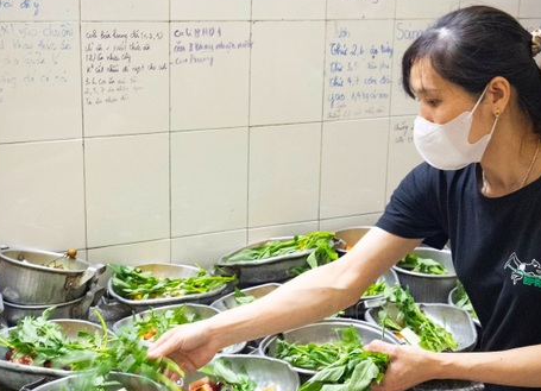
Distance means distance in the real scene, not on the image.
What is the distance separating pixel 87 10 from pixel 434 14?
1.20 metres

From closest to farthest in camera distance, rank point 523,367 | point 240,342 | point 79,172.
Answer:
point 523,367 → point 240,342 → point 79,172

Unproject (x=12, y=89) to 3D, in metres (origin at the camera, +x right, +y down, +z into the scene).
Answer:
(-0.68, -0.28, 2.23)

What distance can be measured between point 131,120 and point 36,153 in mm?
281

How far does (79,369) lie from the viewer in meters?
1.86

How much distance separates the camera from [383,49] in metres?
2.78

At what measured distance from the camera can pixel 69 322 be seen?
7.06ft

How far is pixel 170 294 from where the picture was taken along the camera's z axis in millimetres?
2329

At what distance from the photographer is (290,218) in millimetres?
2745

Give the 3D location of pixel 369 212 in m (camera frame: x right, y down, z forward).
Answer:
(0.34, 0.06, 2.90)

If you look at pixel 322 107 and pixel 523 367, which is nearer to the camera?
pixel 523 367

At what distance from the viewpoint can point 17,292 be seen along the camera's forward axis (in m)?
2.19

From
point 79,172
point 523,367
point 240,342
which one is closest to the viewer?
point 523,367

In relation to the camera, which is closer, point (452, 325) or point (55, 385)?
point (55, 385)

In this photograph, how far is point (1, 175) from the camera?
2.27m

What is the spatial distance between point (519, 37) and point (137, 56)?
1.11 m

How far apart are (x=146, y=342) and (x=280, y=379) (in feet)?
1.06

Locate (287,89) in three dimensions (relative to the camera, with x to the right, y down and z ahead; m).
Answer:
(0.05, -0.33, 2.63)

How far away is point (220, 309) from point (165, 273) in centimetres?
29

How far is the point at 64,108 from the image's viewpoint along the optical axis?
2.31 m

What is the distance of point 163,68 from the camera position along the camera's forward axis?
242 cm

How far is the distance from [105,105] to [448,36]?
42.2 inches

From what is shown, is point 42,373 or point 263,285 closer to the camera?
point 42,373
